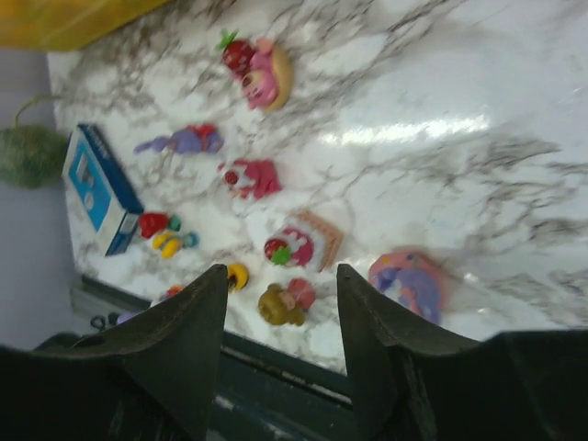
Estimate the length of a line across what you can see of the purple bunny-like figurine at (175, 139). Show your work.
True span ≈ 8.0 cm
Edges: (147, 141), (221, 137)
Apparent span = sqrt((221 - 147)^2 + (141 - 137)^2) = 74 px
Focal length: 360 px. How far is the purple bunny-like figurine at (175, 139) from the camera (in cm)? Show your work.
Distance from the camera = focal length * true span / apparent span = 360 * 8.0 / 74 = 38.9 cm
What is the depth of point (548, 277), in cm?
23.4
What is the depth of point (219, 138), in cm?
40.6
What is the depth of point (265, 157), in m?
0.374
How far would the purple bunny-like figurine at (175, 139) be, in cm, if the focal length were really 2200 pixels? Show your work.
Distance from the camera = focal length * true span / apparent span = 2200 * 8.0 / 74 = 237.8 cm
